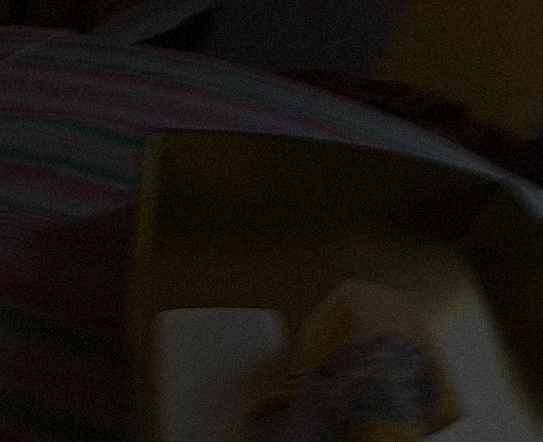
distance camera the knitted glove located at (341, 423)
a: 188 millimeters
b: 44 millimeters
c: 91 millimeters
c
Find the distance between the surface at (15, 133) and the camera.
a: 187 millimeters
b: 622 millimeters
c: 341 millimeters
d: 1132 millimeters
c
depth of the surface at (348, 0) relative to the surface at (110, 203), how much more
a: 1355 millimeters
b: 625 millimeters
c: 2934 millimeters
b
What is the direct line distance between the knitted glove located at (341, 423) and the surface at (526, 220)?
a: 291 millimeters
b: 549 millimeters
a
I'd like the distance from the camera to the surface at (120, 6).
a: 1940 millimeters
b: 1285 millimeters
b
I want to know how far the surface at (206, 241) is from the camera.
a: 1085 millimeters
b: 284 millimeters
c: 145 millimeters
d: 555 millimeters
b
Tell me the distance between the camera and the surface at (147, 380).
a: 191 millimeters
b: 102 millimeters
a
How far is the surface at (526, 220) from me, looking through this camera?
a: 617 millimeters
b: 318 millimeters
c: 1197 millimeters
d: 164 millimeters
b
